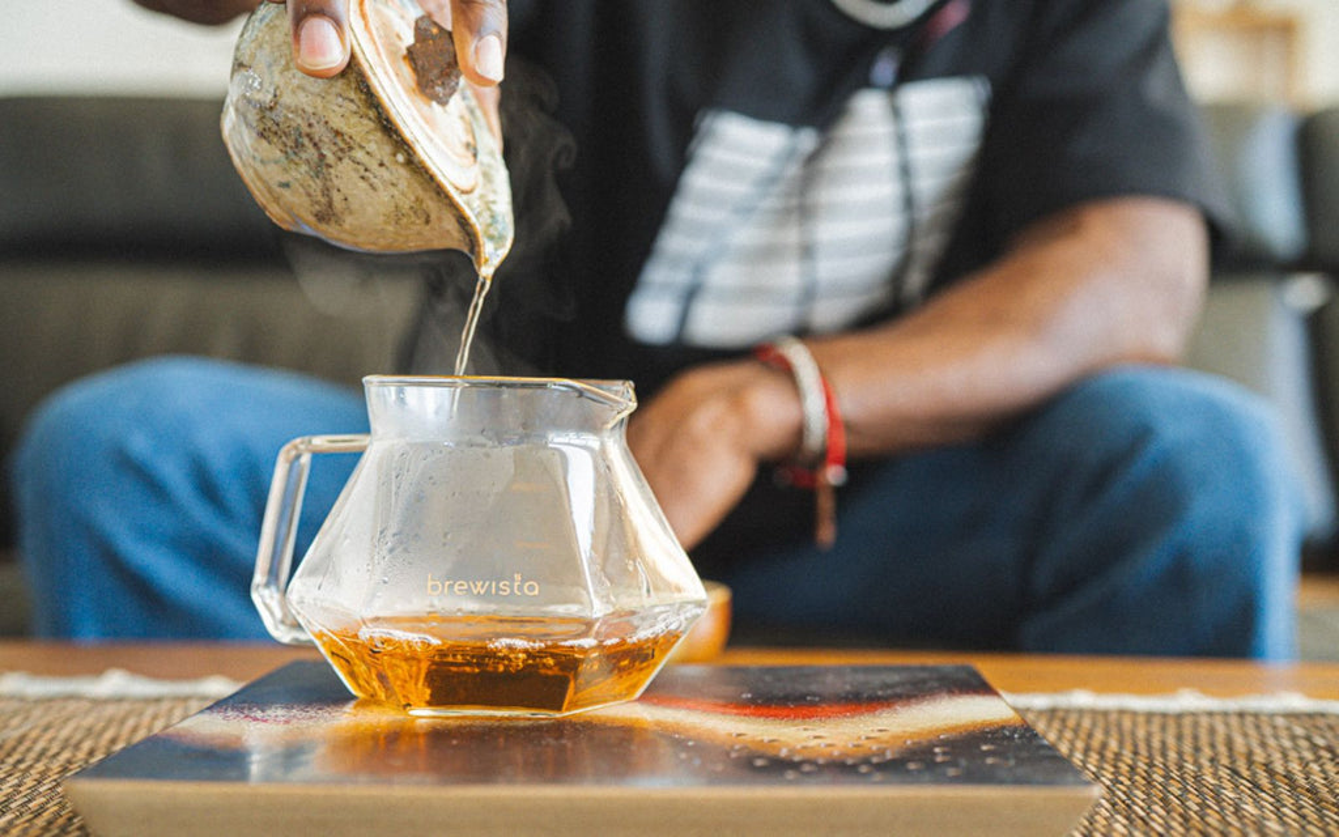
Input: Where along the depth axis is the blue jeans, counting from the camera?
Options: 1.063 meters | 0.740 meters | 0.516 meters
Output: 1.063 meters
